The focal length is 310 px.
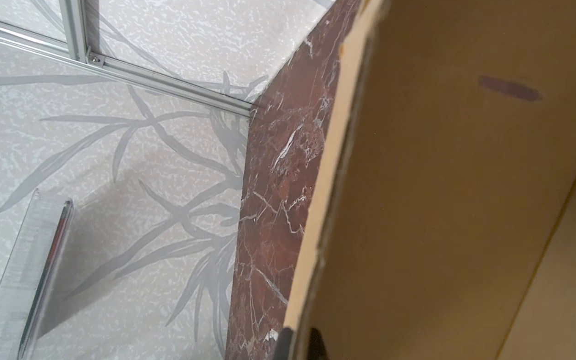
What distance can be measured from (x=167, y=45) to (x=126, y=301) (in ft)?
1.681

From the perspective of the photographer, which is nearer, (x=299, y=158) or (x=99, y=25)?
(x=299, y=158)

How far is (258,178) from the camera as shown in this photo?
2.136ft

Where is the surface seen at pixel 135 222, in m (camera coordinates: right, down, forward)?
(-0.336, 0.085, 0.699)

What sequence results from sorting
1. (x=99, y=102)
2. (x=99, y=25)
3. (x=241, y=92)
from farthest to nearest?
(x=241, y=92), (x=99, y=102), (x=99, y=25)

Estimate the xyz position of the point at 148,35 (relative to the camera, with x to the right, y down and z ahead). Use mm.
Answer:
(-290, -282, 640)

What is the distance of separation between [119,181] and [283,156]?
395mm

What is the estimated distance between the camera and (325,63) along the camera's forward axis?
1.564ft

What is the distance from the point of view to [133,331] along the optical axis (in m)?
0.660

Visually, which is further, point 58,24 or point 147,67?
point 147,67

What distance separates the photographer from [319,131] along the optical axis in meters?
0.455

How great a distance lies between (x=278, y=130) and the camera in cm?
59.8

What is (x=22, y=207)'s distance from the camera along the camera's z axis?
615mm

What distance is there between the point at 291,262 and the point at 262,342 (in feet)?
0.461

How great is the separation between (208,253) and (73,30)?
512mm

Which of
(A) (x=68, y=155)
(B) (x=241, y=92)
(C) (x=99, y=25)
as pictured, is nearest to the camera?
(C) (x=99, y=25)

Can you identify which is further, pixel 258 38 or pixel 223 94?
pixel 223 94

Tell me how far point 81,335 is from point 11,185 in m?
0.301

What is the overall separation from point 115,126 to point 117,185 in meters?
0.128

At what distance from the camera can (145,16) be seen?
1.938 ft

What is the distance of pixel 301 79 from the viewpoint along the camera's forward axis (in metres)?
0.541

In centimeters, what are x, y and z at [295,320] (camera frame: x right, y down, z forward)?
(0.2, 3.5, 8.5)

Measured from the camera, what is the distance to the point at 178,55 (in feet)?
2.270
